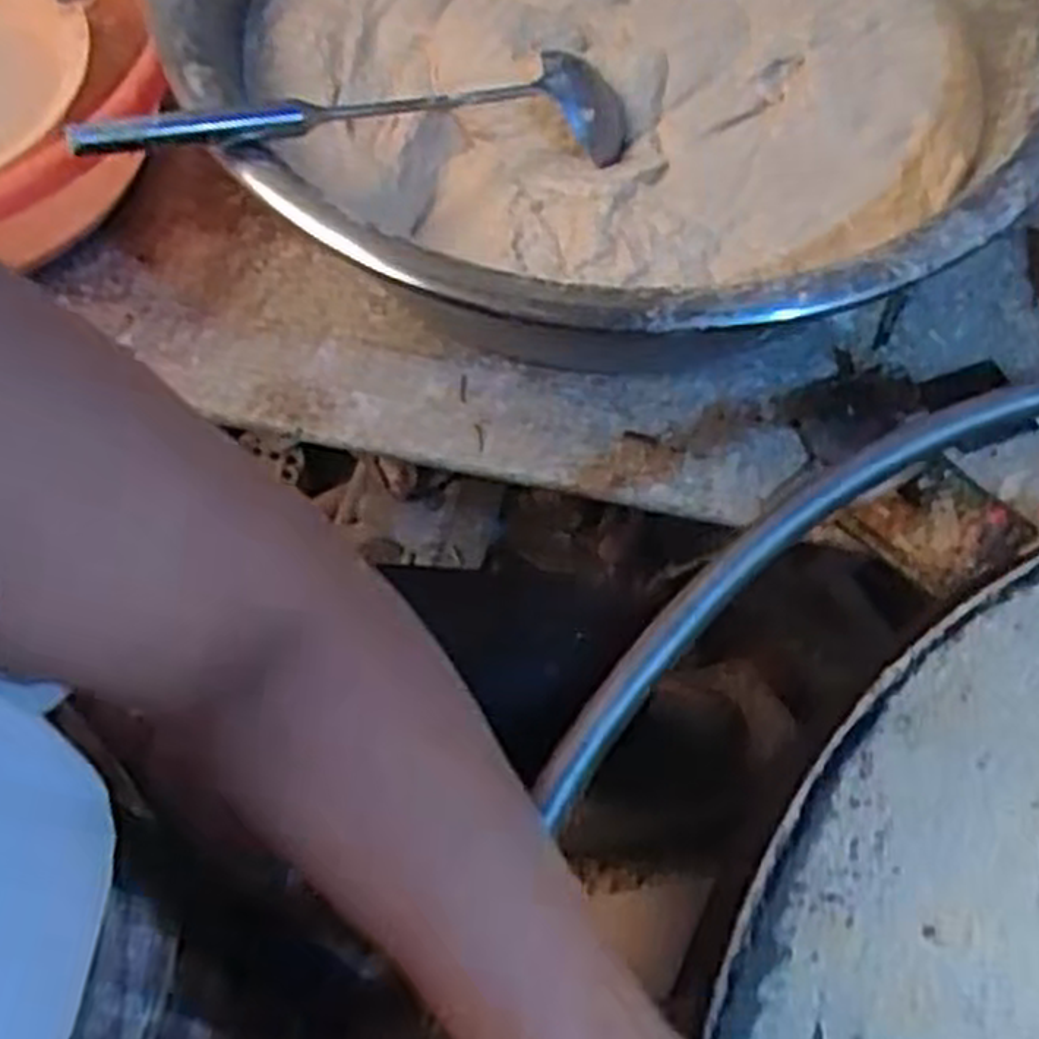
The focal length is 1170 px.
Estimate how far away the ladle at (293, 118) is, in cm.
71.3
